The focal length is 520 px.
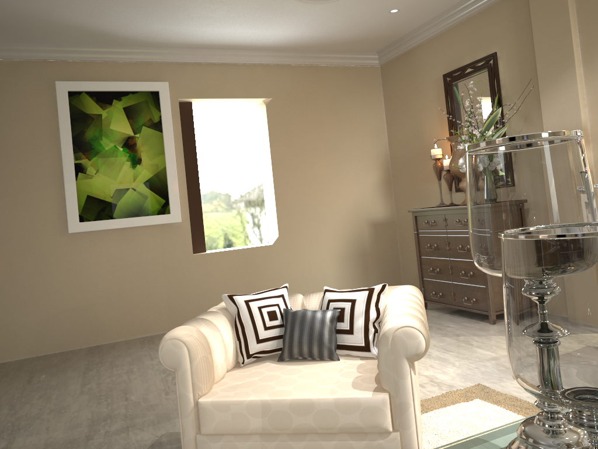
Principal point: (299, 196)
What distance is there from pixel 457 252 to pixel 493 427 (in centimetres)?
192

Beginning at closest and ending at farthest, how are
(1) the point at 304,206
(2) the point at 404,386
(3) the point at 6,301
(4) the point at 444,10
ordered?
(2) the point at 404,386 < (3) the point at 6,301 < (4) the point at 444,10 < (1) the point at 304,206

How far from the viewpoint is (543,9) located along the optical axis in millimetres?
3356

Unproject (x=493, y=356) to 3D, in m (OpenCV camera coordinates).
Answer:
(1.05, 0.86, 2.79)

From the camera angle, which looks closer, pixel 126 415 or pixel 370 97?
pixel 126 415

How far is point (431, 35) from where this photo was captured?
442 centimetres

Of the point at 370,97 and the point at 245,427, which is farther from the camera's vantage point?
the point at 370,97

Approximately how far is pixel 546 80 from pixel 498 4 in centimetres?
77

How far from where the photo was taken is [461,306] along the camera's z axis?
3.75m

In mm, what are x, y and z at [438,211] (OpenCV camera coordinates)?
(1045, 109, 3880)

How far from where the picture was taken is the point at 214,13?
3.76 m

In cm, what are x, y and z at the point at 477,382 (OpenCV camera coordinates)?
(84, 88, 244)

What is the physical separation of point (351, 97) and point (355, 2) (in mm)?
1353

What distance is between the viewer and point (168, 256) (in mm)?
4306

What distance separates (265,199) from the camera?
195 inches

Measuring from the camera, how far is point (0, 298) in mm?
3812

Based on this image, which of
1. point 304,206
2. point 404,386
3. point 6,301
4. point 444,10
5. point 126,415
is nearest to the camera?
point 404,386

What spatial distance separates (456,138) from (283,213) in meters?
1.69

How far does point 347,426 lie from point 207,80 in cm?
360

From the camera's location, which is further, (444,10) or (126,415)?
(444,10)

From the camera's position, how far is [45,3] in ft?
10.9

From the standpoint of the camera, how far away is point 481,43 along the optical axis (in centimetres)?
395

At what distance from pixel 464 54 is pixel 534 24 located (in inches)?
29.1
